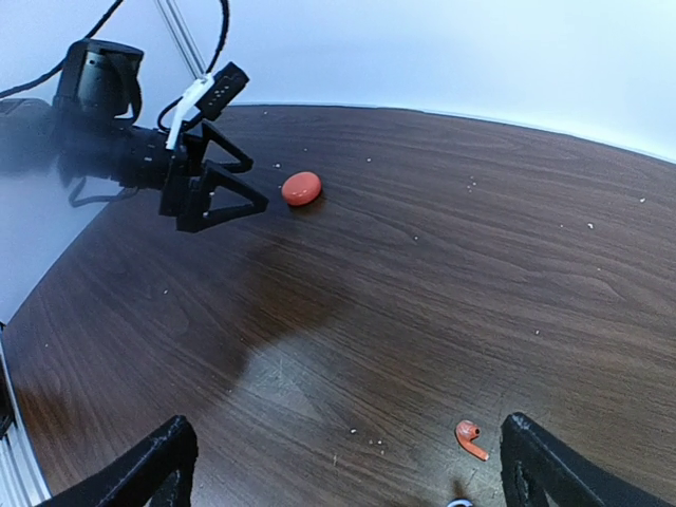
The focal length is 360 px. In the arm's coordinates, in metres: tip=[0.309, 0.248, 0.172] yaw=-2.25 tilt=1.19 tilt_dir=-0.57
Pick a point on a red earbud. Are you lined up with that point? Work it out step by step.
Red earbud: pixel (465, 431)
Spot straight below the gripper: (410, 488)
Error right in the image ≈ 0.041 m
Error up in the image ≈ 0.034 m
Image right, in the arm's axes = (cos(yaw), sin(yaw)) = (cos(-2.25), sin(-2.25)) = (-0.628, -0.778)
Image up, in the arm's axes = (-sin(yaw), cos(yaw)) = (0.778, -0.628)
Move = error right × image right + error up × image up = 0.041 × (-0.628, -0.778) + 0.034 × (0.778, -0.628) = (0.001, -0.053) m
Target = tip + move = (0.309, 0.248) + (0.001, -0.053) = (0.310, 0.195) m
Distance to move = √(0.001² + (-0.053)²) = 0.053 m
Lined up (within 0.02 m)? 0.053 ≥ 0.02, so no
